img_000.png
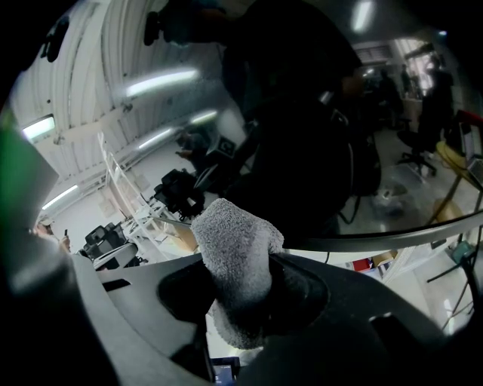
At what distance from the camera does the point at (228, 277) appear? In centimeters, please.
6.6 cm
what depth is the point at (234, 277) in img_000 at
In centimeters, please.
6.6 cm
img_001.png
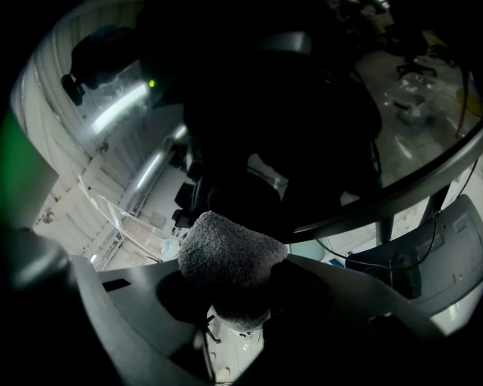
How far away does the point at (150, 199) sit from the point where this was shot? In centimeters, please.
388.0 cm
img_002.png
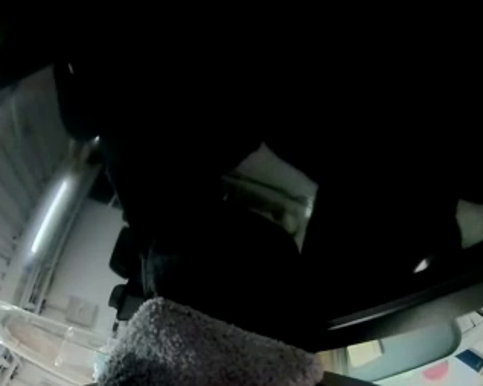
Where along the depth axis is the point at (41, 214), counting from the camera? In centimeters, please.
291.7 cm
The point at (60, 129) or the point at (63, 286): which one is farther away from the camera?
the point at (63, 286)
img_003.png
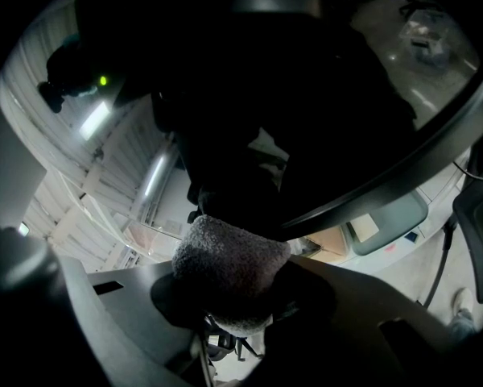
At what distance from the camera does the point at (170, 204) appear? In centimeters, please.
427.9 cm
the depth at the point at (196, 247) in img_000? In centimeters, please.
81.3 cm
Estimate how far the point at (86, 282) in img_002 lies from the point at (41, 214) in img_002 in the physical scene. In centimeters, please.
164.8 cm
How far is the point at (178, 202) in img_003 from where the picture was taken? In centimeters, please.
433.9 cm
